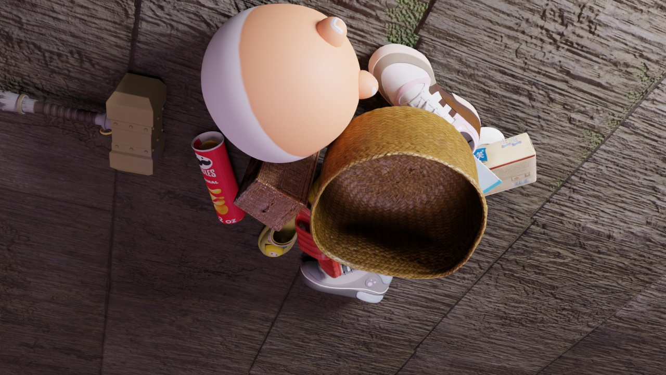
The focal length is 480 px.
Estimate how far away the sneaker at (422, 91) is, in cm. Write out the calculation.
Edges: (377, 49), (476, 148)
Real size parallel to the image plane ≈ 27.6 cm
Size in pixels = √((476 − 377)² + (148 − 49)²) = 140 px
Depth = focal length × real size / size in pixels = 480 × 27.6 / 140 = 94.6 cm
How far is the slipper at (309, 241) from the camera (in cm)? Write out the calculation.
Edges: (298, 213), (335, 278)
Real size parallel to the image plane ≈ 18.0 cm
Size in pixels = √((335 − 298)² + (278 − 213)²) = 75 px
Depth = focal length × real size / size in pixels = 480 × 18.0 / 75 = 115.2 cm
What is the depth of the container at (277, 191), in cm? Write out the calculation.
Edges: (234, 203), (319, 152)
Real size parallel to the image plane ≈ 20.6 cm
Size in pixels = √((319 − 234)² + (203 − 152)²) = 99 px
Depth = focal length × real size / size in pixels = 480 × 20.6 / 99 = 99.9 cm
